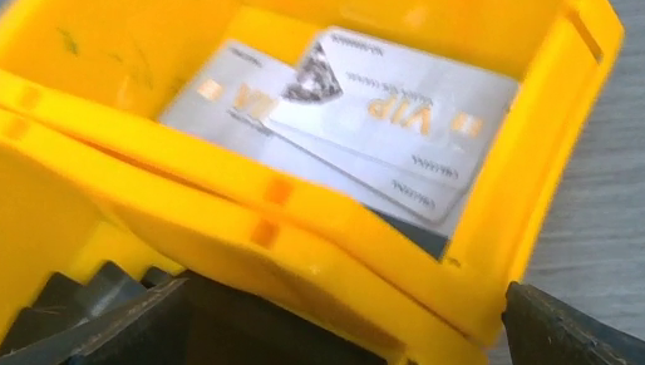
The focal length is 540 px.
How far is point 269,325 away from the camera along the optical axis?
173 millimetres

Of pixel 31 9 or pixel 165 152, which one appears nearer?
pixel 165 152

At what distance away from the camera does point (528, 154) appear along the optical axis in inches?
6.18

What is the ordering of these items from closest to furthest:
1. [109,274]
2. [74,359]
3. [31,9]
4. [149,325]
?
[74,359] < [149,325] < [31,9] < [109,274]

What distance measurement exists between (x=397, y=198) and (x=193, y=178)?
0.083 meters

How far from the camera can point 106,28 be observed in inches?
8.00

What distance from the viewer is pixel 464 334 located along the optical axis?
5.62 inches

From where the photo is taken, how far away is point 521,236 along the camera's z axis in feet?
0.508

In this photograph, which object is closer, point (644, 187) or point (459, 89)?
point (644, 187)

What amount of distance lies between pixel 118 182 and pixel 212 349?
0.201ft

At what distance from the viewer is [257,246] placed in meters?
0.126

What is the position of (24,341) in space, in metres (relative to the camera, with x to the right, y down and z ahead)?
(-0.111, 0.060, 0.204)

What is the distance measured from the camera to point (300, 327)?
0.557ft

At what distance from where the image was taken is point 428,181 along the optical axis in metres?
0.196

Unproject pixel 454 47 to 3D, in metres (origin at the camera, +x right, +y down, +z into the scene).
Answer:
(0.052, -0.053, 0.213)

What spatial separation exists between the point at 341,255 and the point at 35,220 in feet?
0.443

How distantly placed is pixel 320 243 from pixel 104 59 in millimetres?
129

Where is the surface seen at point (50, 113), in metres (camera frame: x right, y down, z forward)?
(-0.077, -0.019, 0.160)

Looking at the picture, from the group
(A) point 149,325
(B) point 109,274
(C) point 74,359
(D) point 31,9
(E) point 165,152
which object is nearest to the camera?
(C) point 74,359

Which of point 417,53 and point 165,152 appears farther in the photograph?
point 417,53

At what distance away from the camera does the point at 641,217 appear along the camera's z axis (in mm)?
181

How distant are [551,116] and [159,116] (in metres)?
0.156

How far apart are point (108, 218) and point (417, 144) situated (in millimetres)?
127
